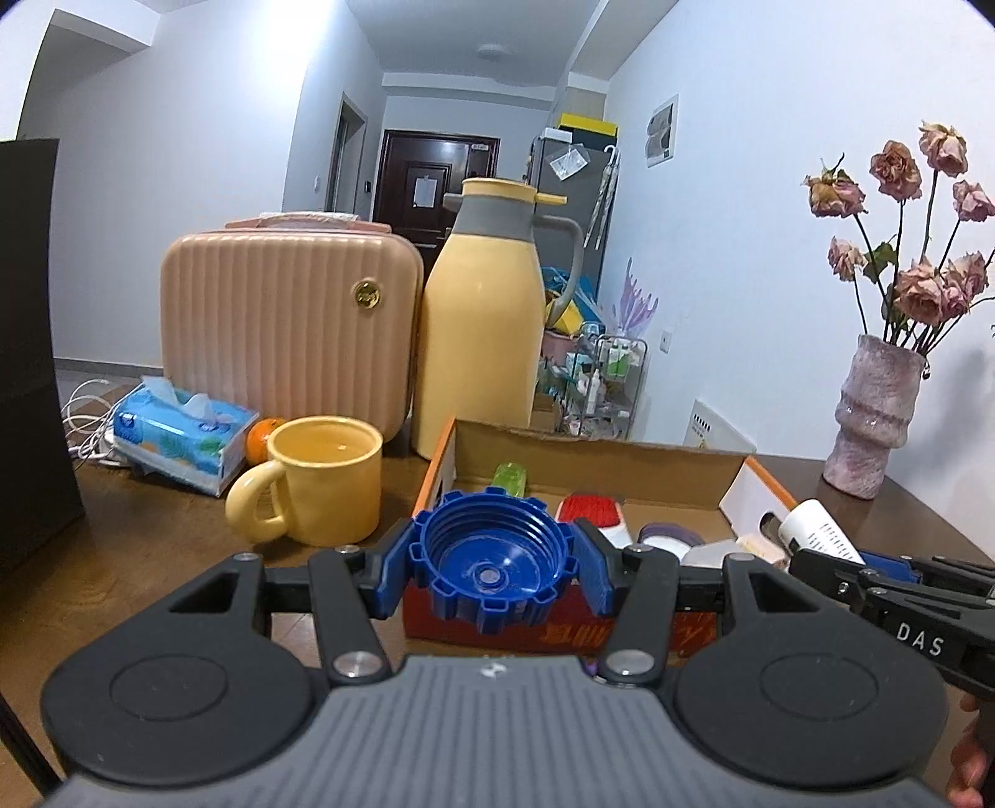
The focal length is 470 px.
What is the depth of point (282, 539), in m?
0.342
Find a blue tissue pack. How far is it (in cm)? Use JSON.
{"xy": [174, 433], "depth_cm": 34.8}
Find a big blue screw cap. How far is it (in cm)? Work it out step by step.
Location: (492, 557)
Edge pixels: (413, 569), (571, 550)
Size in the image = √((571 - 413)² + (569 - 550)²) = 159 px
True size ≈ 4.7 cm
Depth = focal length · true size / size in the image = 470 · 4.7 / 159 = 13.9 cm
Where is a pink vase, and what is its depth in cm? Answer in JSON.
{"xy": [875, 408], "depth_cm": 50.3}
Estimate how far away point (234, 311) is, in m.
0.427
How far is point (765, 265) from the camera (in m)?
1.169
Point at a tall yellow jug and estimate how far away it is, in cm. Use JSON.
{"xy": [485, 298], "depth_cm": 45.7}
